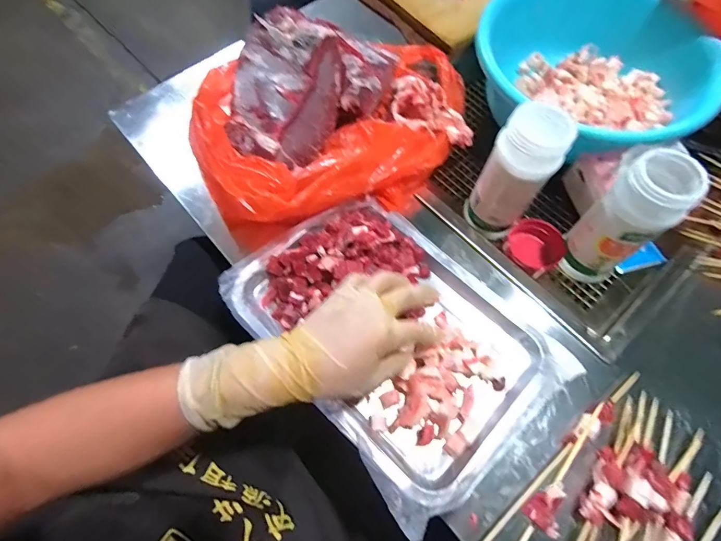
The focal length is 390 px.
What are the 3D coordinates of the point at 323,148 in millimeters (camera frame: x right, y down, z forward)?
(-44, -143, 453)

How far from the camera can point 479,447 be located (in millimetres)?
357

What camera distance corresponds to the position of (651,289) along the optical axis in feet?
1.45

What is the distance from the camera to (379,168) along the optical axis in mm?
437

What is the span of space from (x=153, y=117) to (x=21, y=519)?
1.612ft

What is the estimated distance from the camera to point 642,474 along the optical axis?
0.33 m

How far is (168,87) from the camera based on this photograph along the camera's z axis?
0.56 meters

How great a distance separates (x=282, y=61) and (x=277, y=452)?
1.635 ft

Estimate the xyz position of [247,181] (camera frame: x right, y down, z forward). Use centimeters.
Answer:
(-11.3, -8.8, 38.6)

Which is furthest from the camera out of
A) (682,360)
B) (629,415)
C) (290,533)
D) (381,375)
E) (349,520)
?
(349,520)

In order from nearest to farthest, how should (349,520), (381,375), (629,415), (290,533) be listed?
1. (381,375)
2. (629,415)
3. (290,533)
4. (349,520)

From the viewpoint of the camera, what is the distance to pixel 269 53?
439 millimetres

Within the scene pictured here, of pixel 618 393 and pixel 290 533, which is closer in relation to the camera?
pixel 618 393

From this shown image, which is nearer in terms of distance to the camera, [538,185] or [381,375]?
[381,375]

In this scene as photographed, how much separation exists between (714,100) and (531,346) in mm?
356

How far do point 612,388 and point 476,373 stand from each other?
142 mm

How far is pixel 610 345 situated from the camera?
0.41 m

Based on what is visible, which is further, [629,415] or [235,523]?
[235,523]

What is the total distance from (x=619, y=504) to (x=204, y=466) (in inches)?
15.86

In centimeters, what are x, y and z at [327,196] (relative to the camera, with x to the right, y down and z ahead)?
(-3.7, -8.1, 42.3)

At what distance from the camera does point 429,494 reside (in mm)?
339

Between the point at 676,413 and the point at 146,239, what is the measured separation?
4.104 feet

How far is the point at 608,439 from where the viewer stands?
36.4 centimetres
